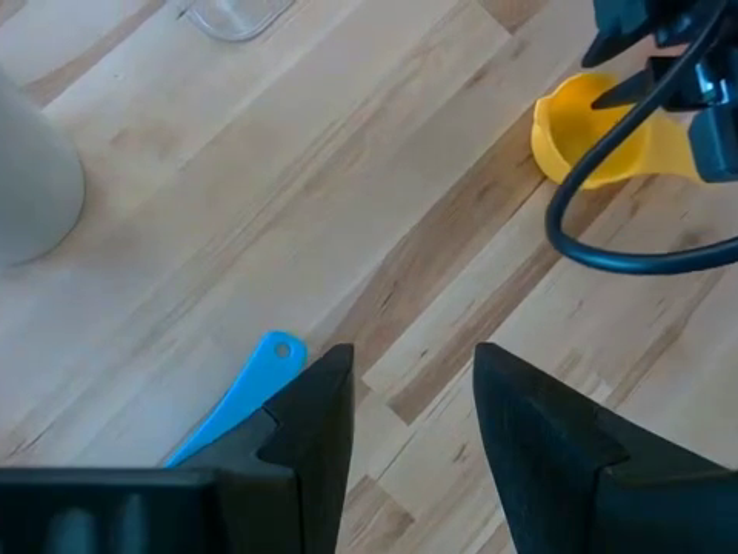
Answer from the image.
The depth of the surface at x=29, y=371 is 31 cm.
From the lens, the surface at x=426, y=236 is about 34 cm away.
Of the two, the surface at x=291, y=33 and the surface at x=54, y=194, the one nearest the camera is the surface at x=54, y=194.
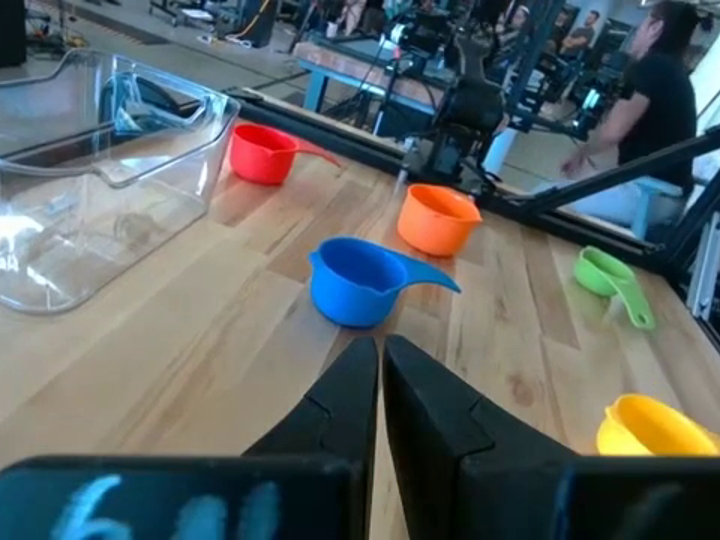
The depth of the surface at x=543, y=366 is 43 cm.
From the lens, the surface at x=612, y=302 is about 60 cm away.
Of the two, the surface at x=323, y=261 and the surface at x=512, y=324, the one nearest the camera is the surface at x=323, y=261.
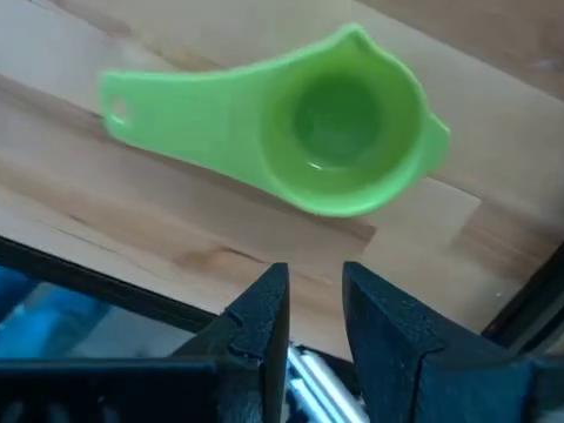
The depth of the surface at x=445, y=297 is 22 cm.
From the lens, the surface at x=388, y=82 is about 15 cm away.
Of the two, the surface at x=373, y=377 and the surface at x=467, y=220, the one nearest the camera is the surface at x=373, y=377.
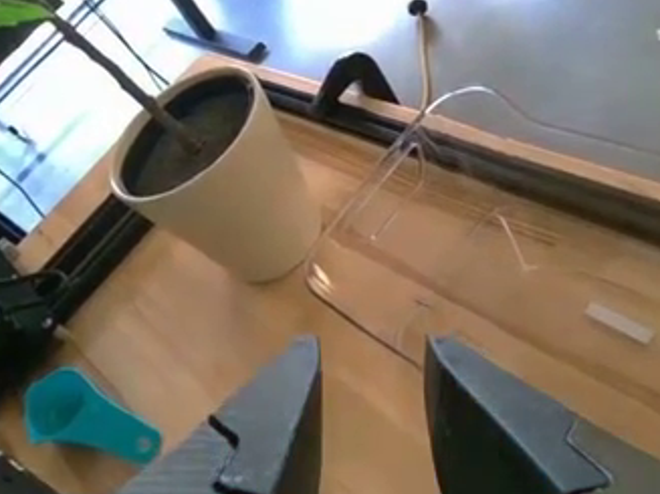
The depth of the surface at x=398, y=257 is 50 cm.
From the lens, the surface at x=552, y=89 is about 181 cm away.
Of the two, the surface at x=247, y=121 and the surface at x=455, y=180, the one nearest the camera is the surface at x=247, y=121.
